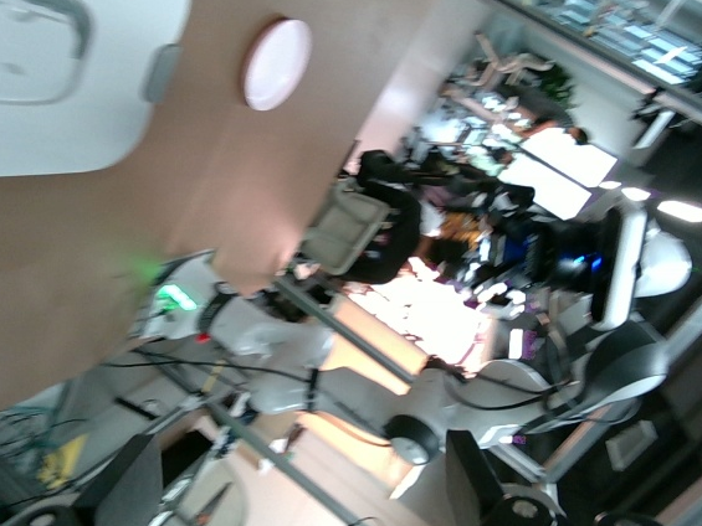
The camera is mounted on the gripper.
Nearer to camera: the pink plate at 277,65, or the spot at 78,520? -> the spot at 78,520
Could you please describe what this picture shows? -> A tilted view of a busy indoor workspace shows a white robot arm with a glowing green light beside a brown tabletop, with people and bright screens in the background.
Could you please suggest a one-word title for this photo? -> Robotics
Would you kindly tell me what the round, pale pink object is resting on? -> It is resting on the brown tabletop.
